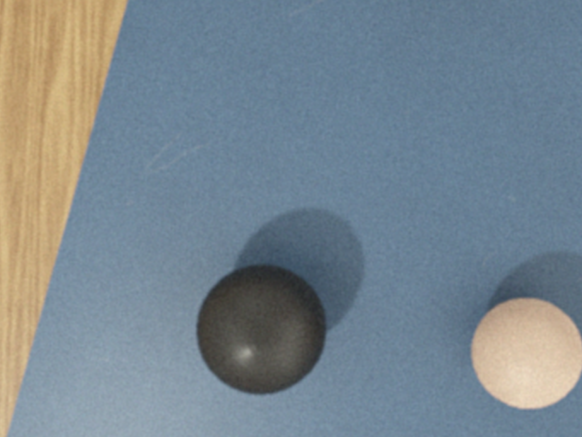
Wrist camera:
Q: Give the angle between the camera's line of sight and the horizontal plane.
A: 81 degrees.
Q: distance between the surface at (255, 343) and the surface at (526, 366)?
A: 5.2 in.
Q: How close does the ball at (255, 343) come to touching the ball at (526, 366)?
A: 3.0 in.
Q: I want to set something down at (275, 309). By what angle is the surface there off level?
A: 37 degrees.
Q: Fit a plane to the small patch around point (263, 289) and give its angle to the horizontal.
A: 53 degrees.
